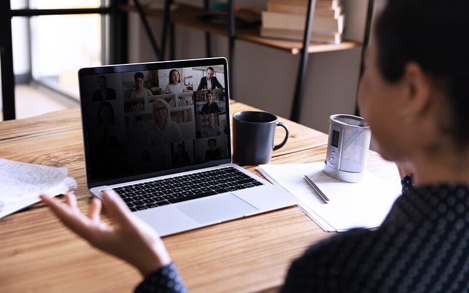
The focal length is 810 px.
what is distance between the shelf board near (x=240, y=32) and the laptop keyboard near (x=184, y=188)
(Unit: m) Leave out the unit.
1.21
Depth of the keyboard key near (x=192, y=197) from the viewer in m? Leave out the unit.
1.38
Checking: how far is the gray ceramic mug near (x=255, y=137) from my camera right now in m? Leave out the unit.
1.53
